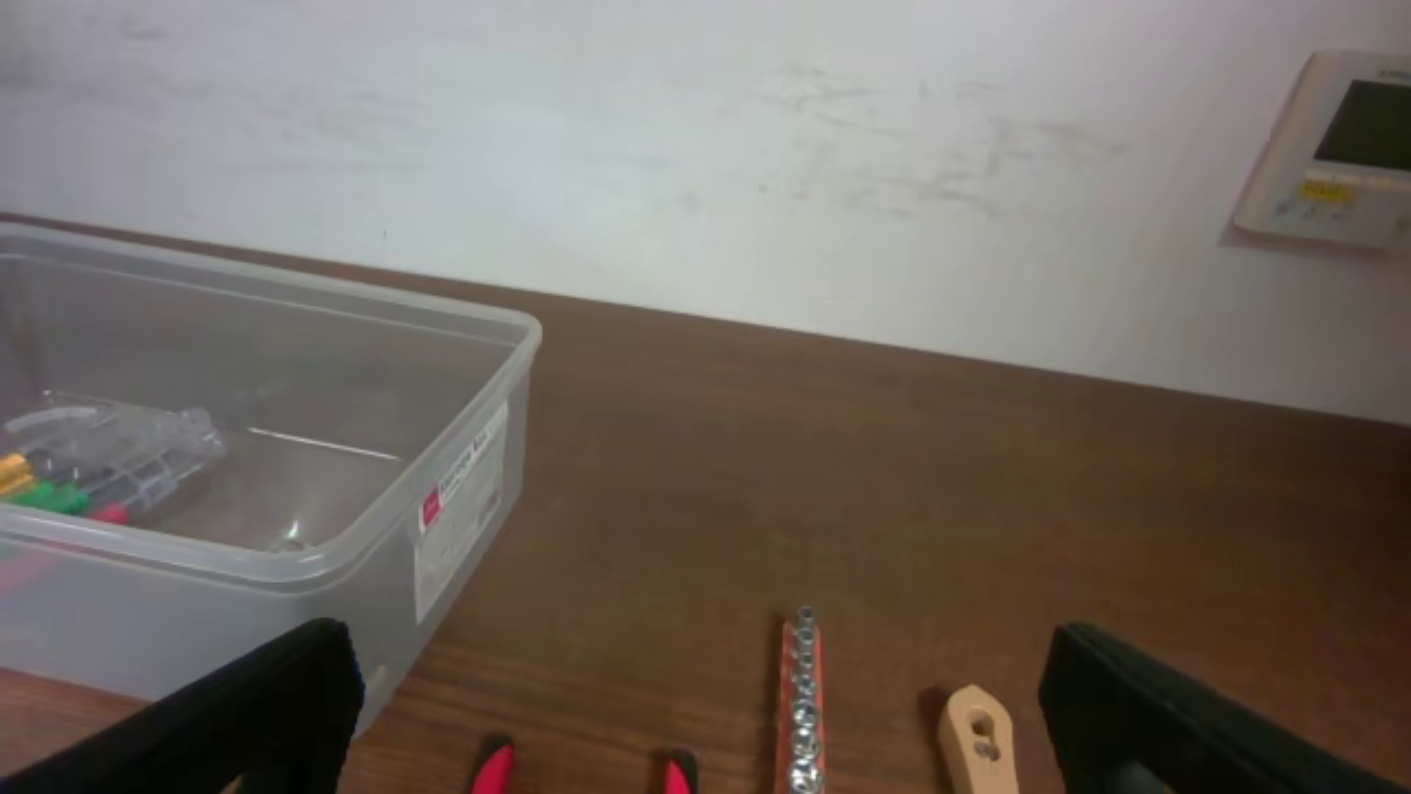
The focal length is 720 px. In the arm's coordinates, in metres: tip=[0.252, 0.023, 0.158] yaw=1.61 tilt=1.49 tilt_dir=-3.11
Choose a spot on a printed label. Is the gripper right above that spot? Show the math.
Printed label: pixel (457, 508)
Where the gripper would land: below the image
Error right in the image ~ -0.084 m
Error up in the image ~ 0.156 m
Image right, in the arm's axes = (cos(yaw), sin(yaw)) = (cos(1.61), sin(1.61)) = (-0.039, 0.999)
Image up, in the arm's axes = (-sin(yaw), cos(yaw)) = (-0.999, -0.039)
Move = error right * image right + error up * image up = -0.084 * (-0.039, 0.999) + 0.156 * (-0.999, -0.039) = (-0.153, -0.090) m
New position = tip + move = (0.252, 0.023) + (-0.153, -0.090) = (0.099, -0.067) m
Length of the move = sqrt((-0.153)**2 + (-0.090)**2) = 0.178 m
Lined up (within 0.02 m)? 0.178 >= 0.02, so no
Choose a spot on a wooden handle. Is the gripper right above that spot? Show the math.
Wooden handle: pixel (977, 728)
Where the gripper would land: below the image
Error right in the image ~ 0.129 m
Error up in the image ~ 0.118 m
Image right, in the arm's axes = (cos(yaw), sin(yaw)) = (cos(1.61), sin(1.61)) = (-0.039, 0.999)
Image up, in the arm's axes = (-sin(yaw), cos(yaw)) = (-0.999, -0.039)
Move = error right * image right + error up * image up = 0.129 * (-0.039, 0.999) + 0.118 * (-0.999, -0.039) = (-0.123, 0.124) m
New position = tip + move = (0.252, 0.023) + (-0.123, 0.124) = (0.129, 0.147) m
Length of the move = sqrt((-0.123)**2 + 0.124**2) = 0.175 m
Lined up (within 0.02 m)? 0.175 >= 0.02, so no
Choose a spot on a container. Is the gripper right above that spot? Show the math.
Container: pixel (316, 395)
Where the gripper would land: below the image
Error right in the image ~ -0.197 m
Error up in the image ~ 0.271 m
Image right, in the arm's axes = (cos(yaw), sin(yaw)) = (cos(1.61), sin(1.61)) = (-0.039, 0.999)
Image up, in the arm's axes = (-sin(yaw), cos(yaw)) = (-0.999, -0.039)
Move = error right * image right + error up * image up = -0.197 * (-0.039, 0.999) + 0.271 * (-0.999, -0.039) = (-0.263, -0.207) m
New position = tip + move = (0.252, 0.023) + (-0.263, -0.207) = (-0.011, -0.184) m
Length of the move = sqrt((-0.263)**2 + (-0.207)**2) = 0.335 m
Lined up (within 0.02 m)? 0.335 >= 0.02, so no
